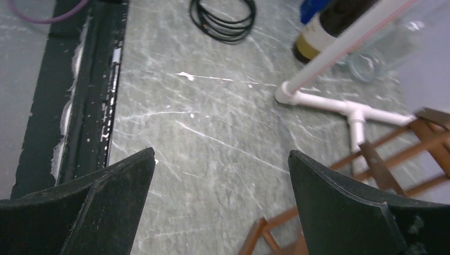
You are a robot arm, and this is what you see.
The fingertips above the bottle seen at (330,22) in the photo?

No.

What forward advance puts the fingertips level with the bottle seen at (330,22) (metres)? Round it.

Approx. 0.36 metres.

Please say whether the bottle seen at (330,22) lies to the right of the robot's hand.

Yes.

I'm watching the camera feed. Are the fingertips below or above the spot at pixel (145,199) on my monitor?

Above.

